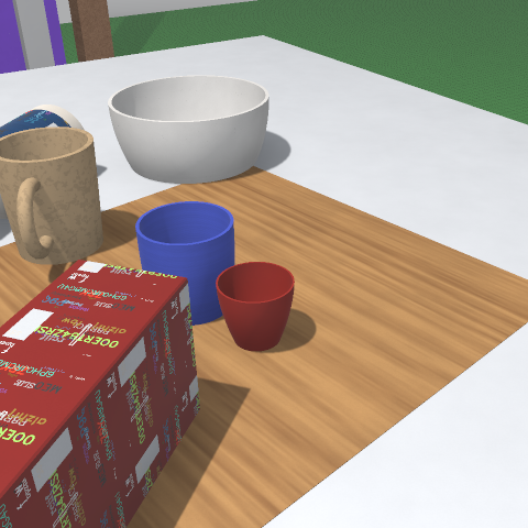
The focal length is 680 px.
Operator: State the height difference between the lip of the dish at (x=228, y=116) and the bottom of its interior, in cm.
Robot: 5.6 cm
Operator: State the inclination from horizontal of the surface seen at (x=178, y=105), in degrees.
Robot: 80°
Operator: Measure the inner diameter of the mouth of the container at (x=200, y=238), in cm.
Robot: 5.6 cm
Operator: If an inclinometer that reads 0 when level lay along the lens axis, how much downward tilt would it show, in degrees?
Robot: 30°
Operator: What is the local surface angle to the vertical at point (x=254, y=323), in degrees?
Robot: 11°
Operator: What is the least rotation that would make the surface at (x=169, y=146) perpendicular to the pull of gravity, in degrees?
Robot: 82°
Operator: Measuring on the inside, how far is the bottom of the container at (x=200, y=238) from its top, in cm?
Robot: 5.2 cm
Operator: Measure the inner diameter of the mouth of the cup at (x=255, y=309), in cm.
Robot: 4.3 cm
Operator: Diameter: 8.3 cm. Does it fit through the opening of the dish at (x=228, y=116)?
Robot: yes
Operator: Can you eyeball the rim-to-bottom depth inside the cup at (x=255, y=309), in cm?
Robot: 3.1 cm
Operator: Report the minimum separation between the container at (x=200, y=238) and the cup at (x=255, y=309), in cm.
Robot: 0.6 cm
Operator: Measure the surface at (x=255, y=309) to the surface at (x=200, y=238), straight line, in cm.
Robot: 9.6 cm
